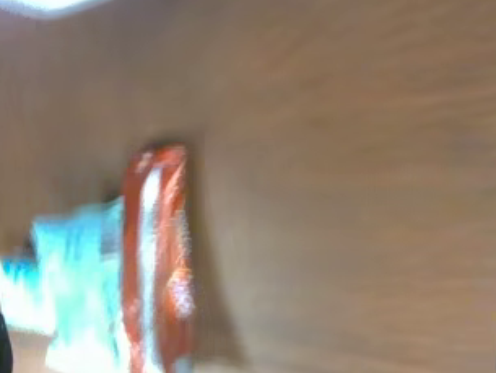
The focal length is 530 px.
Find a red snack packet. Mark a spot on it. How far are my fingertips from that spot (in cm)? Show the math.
Where the fingertips would meet: at (251, 340), depth: about 9.5 cm
Red snack packet: at (156, 269), depth: about 36.6 cm
Forward = object depth - fingertip depth = 36.6 - 9.5 = 27.1 cm
Right of the fingertips: about -6.6 cm
Down from the fingertips: about 5.1 cm
Total distance = sqrt(forward^2 + right^2 + down^2) = sqrt(27.1^2 + (-6.6)^2 + 5.1^2) = 28.4 cm
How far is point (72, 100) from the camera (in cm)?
42.1
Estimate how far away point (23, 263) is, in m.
0.44
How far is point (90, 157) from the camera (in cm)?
41.7
